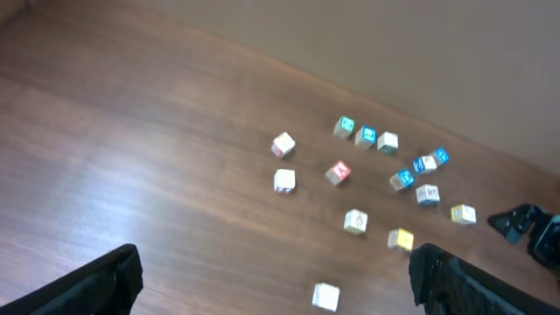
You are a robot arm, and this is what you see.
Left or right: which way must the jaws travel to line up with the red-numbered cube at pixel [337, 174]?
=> Right
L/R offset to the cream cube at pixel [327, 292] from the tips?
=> Right by 0.070 metres
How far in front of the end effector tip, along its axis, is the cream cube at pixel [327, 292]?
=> 0.223 metres
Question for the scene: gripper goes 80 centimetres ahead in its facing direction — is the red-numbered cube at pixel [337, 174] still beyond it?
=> No
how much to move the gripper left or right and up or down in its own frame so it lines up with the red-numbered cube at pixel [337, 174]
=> Right by 0.103 metres, then down by 0.185 metres
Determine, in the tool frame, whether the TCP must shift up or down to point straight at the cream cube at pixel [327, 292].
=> Down
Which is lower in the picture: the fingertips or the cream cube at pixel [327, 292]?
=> The cream cube at pixel [327, 292]
